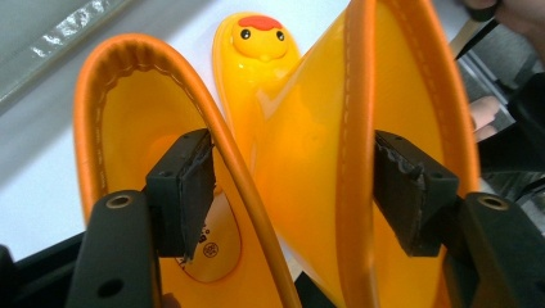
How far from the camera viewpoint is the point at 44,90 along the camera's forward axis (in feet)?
0.746

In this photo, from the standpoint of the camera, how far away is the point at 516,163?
17.91 inches

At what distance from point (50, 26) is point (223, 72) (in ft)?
0.476

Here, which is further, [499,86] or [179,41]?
[499,86]

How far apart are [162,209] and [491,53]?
168.2 cm

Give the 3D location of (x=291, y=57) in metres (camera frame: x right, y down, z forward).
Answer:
(0.017, -0.090, 0.257)

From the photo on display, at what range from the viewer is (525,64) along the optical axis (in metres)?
1.334

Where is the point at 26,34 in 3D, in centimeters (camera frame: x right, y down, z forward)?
(-20.0, -9.8, 22.5)

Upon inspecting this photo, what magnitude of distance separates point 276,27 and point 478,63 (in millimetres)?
1410

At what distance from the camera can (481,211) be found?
0.220ft

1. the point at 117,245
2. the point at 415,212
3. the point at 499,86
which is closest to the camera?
the point at 117,245

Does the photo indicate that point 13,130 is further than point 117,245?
Yes

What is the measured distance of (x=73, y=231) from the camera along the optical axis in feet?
0.737

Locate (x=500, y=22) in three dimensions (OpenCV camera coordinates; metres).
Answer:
(0.279, -0.161, 0.339)

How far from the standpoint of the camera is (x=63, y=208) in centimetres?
22.4

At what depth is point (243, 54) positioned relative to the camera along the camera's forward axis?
0.248 m

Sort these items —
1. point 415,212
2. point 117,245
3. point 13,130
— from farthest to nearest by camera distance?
point 13,130
point 415,212
point 117,245

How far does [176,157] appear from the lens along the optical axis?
8.5cm

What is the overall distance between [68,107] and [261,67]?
0.166 metres

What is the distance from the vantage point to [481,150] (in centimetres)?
52.1

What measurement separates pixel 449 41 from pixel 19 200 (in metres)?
0.475

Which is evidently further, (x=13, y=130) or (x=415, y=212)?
(x=13, y=130)
